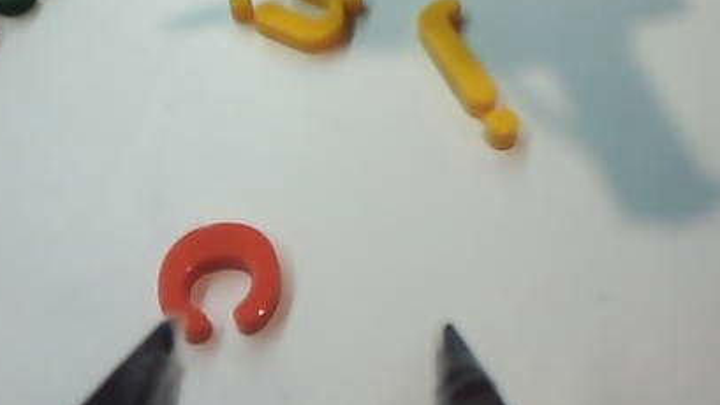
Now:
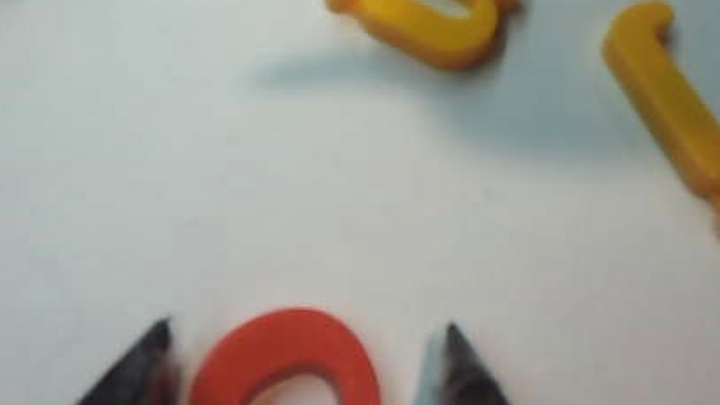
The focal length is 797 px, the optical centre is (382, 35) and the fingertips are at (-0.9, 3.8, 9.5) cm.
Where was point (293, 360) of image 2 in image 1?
[221, 255]
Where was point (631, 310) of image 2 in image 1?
[425, 190]
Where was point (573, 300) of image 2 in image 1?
[388, 190]
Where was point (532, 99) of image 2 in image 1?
[369, 67]
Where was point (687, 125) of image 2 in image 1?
[462, 70]
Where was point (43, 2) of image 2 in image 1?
[43, 31]
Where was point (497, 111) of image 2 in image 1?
[346, 77]
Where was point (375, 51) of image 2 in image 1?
[265, 45]
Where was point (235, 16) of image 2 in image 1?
[171, 29]
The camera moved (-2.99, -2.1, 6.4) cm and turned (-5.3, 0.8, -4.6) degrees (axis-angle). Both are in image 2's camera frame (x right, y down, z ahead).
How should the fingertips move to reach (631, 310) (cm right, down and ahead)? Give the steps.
In image 1: (425, 190)
Lens distortion: small
With the camera's turn undone = (425, 190) rotated by (5.3, -0.8, 4.6) degrees = (404, 117)
Parallax in x = 404 - 631 = -227 px
Pixels from centre = 404 - 382 = 22 px
Depth = (focal length * move right - pixels from centre * move ahead) / parallax = (797 * (-2.99) - 22 * 6.4) / (-227) = (-2383.03 - 140.8) / (-227) = -2523.83 / (-227) = 11.1 cm
Right of the camera = (x - centre x) * depth / focal length = (631 - 382) * 11.1 / 797 = 3.5 cm
Down from the camera = (y - centre y) * depth / focal length = (310 - 35) * 11.1 / 797 = 3.8 cm
Offset = (right, down, depth) - fingertips = (3.5, 3.8, 11.1) - (-0.9, 3.8, 9.5) = (4.4, 0.0, 1.6) cm
Between the fingers? maybe
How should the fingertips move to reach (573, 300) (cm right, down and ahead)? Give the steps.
In image 1: (388, 190)
Lens distortion: small
With the camera's turn undone = (388, 190) rotated by (5.3, -0.8, 4.6) degrees = (368, 114)
Parallax in x = 368 - 573 = -205 px
Pixels from centre = 368 - 382 = -14 px
Depth = (focal length * move right - pixels from centre * move ahead) / parallax = (797 * (-2.99) - (-14) * 6.4) / (-205) = (-2383.03 - (-89.6)) / (-205) = -2293.43 / (-205) = 11.2 cm
Right of the camera = (x - centre x) * depth / focal length = (573 - 382) * 11.2 / 797 = 2.7 cm
Down from the camera = (y - centre y) * depth / focal length = (300 - 35) * 11.2 / 797 = 3.7 cm
Offset = (right, down, depth) - fingertips = (2.7, 3.7, 11.2) - (-0.9, 3.8, 9.5) = (3.6, -0.1, 1.7) cm
Between the fingers? no
